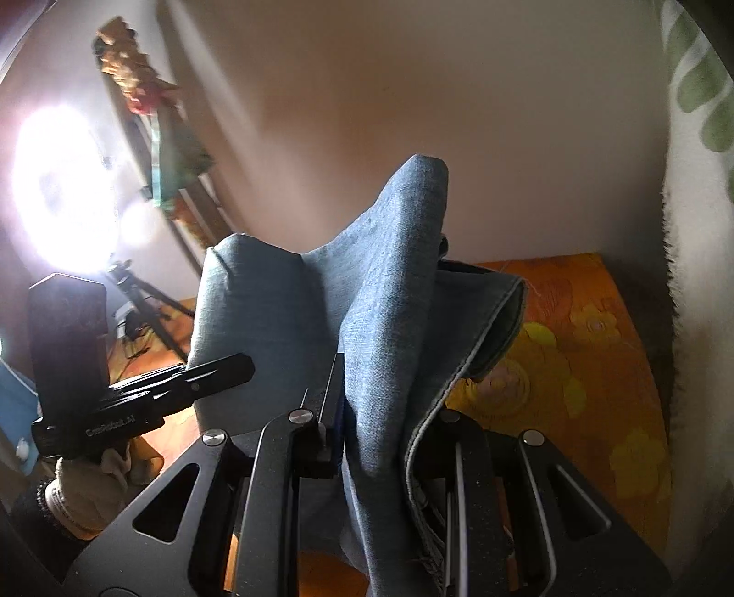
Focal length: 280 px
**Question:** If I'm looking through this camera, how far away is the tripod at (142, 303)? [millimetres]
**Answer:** 325 mm

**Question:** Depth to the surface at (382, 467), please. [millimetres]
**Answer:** 73 mm

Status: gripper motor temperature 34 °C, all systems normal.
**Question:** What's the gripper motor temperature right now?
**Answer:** 34 °C

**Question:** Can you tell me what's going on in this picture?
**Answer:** A black gripper is holding up a folded piece of blue denim over an orange floral surface, with another black gripper device, a bright light on a stand and a plain wall nearby.

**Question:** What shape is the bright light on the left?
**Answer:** The bright light looks like a rounded oval.

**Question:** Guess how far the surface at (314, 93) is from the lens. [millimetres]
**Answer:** 226 mm

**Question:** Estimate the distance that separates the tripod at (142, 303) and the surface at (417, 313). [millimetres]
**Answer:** 430 mm

